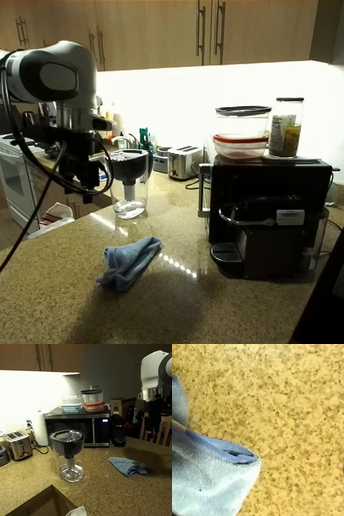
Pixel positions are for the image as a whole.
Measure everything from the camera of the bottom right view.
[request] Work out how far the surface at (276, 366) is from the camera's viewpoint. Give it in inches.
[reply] Close to 17.1 in.
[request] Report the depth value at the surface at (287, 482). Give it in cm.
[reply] Roughly 47.0 cm from the viewpoint.
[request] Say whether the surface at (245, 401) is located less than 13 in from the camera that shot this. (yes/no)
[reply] No
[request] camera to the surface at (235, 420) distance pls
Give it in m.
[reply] Looks like 0.439 m.
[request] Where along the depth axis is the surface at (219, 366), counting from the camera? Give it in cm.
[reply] Somewhere near 42.1 cm.
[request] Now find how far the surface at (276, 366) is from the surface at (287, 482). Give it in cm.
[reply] It's about 12.8 cm.
